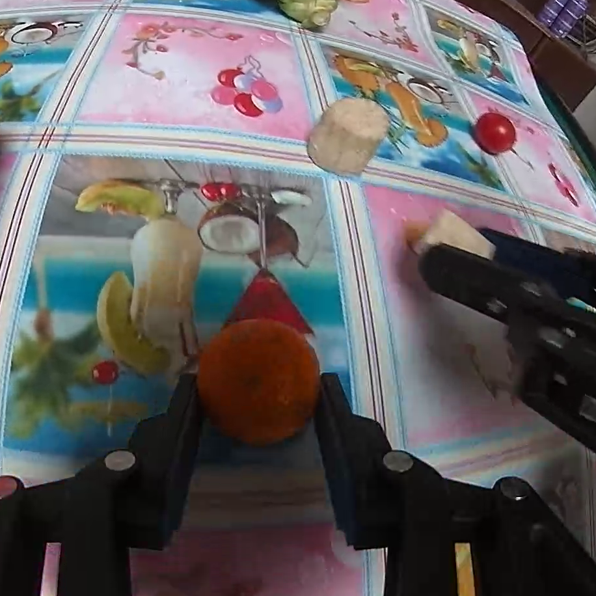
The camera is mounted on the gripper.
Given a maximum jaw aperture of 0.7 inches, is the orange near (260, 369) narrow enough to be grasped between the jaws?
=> no
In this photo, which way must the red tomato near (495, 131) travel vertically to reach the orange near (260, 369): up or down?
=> down
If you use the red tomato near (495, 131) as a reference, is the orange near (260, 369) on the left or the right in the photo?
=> left
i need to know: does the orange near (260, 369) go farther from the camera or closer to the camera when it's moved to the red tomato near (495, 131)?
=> farther
